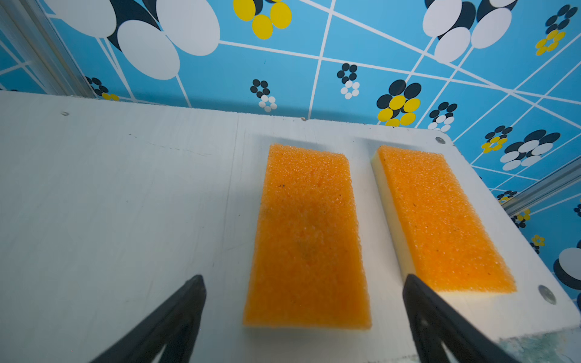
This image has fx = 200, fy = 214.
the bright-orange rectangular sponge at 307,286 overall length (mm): 113
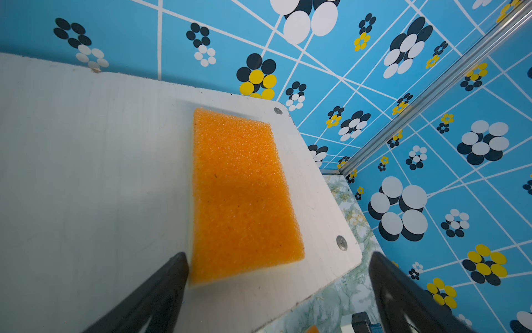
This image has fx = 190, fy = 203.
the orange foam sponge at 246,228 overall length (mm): 113
